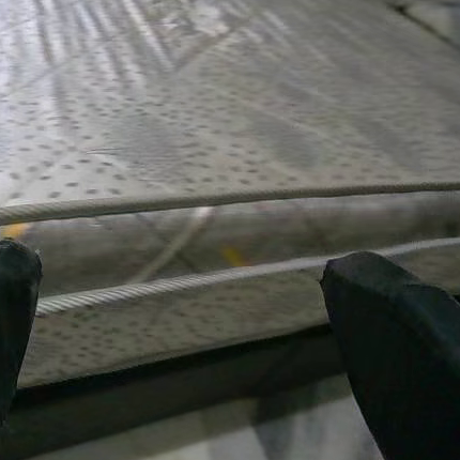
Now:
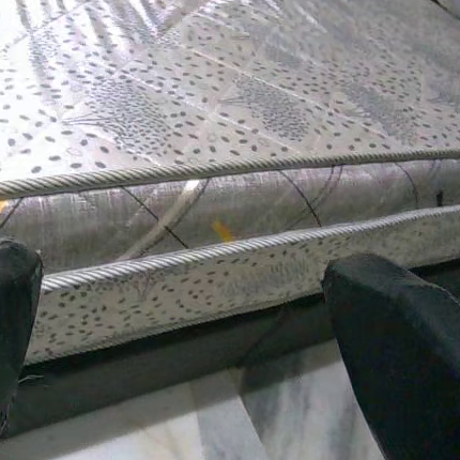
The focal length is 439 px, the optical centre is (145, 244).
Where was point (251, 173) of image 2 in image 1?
[262, 201]
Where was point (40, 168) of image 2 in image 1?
[58, 193]
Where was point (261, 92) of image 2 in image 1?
[271, 125]
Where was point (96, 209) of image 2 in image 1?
[110, 232]
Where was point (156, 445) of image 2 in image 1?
out of view
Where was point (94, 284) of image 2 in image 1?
[106, 305]
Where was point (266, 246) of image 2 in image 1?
[277, 272]
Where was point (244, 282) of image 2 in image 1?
[255, 309]
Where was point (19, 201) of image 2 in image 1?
[38, 224]
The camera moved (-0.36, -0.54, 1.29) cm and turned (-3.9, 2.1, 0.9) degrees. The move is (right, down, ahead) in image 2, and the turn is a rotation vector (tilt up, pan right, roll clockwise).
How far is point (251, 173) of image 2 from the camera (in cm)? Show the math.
In image 1: (262, 201)
Lens distortion: small
Corrected for the turn = (262, 201) rotated by (3.9, -2.1, -0.9) degrees = (245, 169)
Shift in x = 245 − 251 = -6 px, too small to triangulate
Depth by eye ≈ 37.1 cm
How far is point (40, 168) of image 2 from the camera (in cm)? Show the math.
In image 1: (58, 193)
Lens distortion: small
Corrected for the turn = (58, 193) rotated by (3.9, -2.1, -0.9) degrees = (39, 163)
Shift in y = 163 − 168 = -5 px, too small to triangulate
Depth by eye ≈ 31.3 cm
